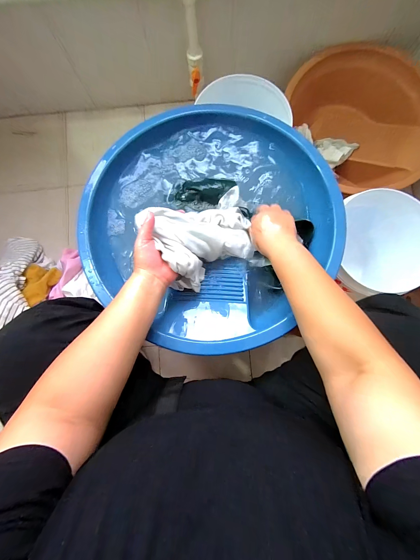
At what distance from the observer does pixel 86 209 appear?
0.43 meters

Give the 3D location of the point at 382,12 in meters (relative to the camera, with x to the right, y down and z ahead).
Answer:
(0.601, -0.931, 0.771)

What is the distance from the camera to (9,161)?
81.1cm

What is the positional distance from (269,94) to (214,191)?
0.33 metres

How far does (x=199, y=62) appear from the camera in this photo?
2.167ft

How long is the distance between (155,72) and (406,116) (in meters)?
0.82

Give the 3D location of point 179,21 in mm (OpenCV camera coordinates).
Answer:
(-85, -708, 607)

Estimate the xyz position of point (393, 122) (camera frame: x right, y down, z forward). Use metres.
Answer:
(0.596, -0.511, 0.718)

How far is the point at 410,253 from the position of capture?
0.59 metres

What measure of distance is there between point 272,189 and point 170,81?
62.1 centimetres

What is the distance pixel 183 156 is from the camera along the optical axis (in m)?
0.48

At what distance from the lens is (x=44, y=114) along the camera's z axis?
81.6 cm

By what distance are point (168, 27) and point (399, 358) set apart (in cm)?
96.7

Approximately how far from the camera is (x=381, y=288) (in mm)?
684

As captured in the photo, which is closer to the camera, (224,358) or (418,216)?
(418,216)

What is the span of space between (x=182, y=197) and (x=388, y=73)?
2.544 ft

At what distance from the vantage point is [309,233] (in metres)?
0.44

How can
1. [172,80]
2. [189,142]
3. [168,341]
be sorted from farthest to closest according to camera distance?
[172,80] → [189,142] → [168,341]

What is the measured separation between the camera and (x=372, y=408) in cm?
22.5

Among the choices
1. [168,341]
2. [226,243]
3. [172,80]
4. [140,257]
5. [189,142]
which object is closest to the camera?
[140,257]

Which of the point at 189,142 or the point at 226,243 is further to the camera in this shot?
the point at 189,142

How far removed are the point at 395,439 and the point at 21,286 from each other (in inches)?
35.29
